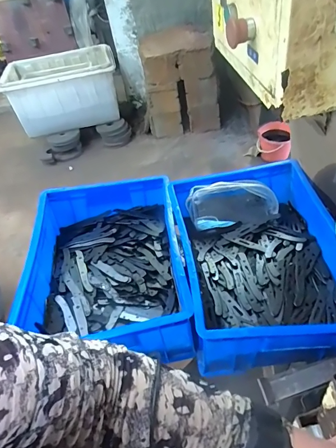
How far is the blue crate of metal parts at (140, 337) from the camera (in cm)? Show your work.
Opposite edges: (9, 310), (193, 309)
Actual size ≈ 37.9 cm
Size in the image = √((193 - 9)² + (310 - 309)²) = 184 px
Focal length ≈ 340 px
Depth = focal length × actual size / size in the image = 340 × 37.9 / 184 = 70.0 cm
